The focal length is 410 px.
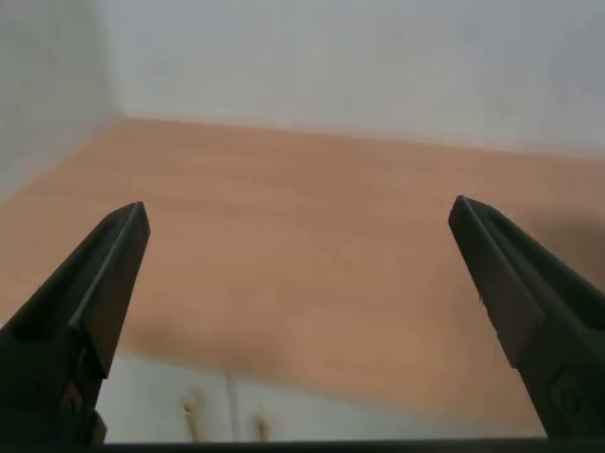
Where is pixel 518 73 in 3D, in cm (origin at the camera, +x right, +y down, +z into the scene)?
(37.9, -26.9, 74.9)

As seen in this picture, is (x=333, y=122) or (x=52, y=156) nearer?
(x=52, y=156)

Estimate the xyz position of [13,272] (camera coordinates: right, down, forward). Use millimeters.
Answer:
(-325, 52, 435)

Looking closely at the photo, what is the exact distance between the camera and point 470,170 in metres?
0.682

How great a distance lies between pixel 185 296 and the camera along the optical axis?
42.3 centimetres

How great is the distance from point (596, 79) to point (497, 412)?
2.166 ft

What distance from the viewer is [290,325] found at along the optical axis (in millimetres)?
401

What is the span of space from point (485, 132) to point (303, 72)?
0.372 metres

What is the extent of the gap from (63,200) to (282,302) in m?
0.358

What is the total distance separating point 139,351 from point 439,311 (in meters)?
0.298

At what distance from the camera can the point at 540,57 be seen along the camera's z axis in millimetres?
730

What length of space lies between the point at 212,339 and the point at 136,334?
7.4cm

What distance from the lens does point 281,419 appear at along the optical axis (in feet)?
1.390

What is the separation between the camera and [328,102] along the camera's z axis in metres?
0.829

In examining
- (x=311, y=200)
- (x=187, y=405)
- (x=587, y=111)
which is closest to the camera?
(x=187, y=405)

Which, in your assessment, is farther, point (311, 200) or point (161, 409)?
point (311, 200)

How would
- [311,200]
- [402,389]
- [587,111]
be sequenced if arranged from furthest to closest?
1. [587,111]
2. [311,200]
3. [402,389]

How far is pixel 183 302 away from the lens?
0.416 m

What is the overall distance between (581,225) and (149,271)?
0.559 m

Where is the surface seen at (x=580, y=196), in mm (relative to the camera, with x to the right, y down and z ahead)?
(409, -43, 631)

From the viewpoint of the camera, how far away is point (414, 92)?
2.608 feet

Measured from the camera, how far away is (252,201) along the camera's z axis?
0.573 meters

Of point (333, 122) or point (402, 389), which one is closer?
point (402, 389)
